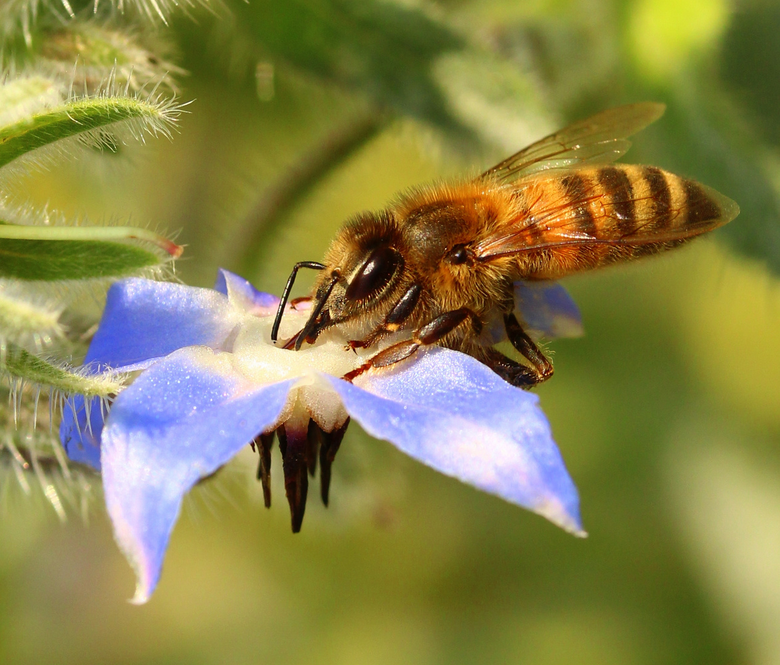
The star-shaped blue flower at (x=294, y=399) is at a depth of 57 mm.
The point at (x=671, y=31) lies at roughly 77 mm from the camera.
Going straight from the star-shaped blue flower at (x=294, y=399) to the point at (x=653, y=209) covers 15 mm.
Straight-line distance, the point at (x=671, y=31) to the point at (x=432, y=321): 24 mm.
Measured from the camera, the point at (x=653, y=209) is 61 mm away.
